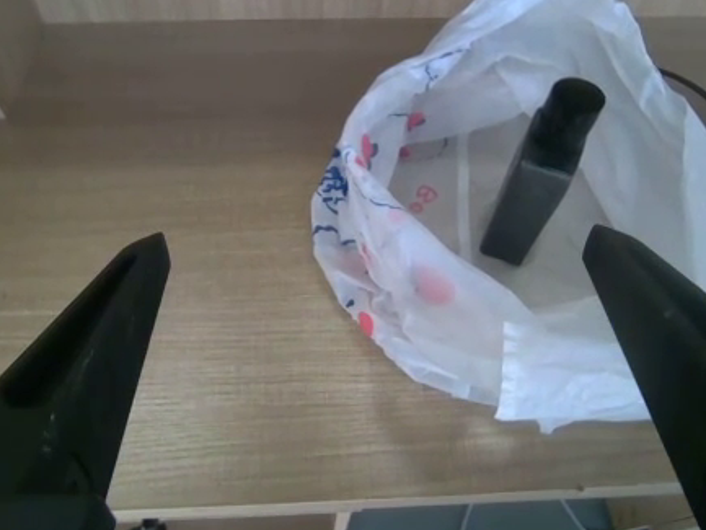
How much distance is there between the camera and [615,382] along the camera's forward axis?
25.6cm

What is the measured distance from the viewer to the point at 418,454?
1.009ft

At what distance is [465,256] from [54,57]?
1.355ft

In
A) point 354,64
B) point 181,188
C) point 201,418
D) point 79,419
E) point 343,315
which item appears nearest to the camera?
point 79,419

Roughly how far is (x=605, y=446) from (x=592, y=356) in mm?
88

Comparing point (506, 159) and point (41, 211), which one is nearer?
point (41, 211)

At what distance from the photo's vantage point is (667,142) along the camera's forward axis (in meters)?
0.372

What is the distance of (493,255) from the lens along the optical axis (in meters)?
0.391

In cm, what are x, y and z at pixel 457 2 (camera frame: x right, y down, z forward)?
(10.5, -26.2, 54.7)

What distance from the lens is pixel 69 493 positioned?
0.076 meters

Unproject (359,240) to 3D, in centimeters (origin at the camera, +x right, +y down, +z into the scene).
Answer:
(0.4, -1.4, 33.2)

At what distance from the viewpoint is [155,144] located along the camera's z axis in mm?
430

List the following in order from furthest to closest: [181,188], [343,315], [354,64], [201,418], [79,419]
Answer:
1. [354,64]
2. [181,188]
3. [343,315]
4. [201,418]
5. [79,419]

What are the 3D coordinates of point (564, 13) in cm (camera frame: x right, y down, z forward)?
(14.9, -17.6, 38.7)

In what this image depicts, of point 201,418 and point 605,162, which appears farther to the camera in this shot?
point 605,162

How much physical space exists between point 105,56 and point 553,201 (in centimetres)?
41.6

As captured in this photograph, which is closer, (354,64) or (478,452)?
(478,452)

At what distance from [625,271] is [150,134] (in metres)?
0.407

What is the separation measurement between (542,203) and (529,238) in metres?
0.036

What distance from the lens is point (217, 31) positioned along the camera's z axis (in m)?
0.526

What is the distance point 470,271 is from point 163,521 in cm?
22.1

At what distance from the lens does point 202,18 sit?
0.536 meters

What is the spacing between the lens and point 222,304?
35.2 cm
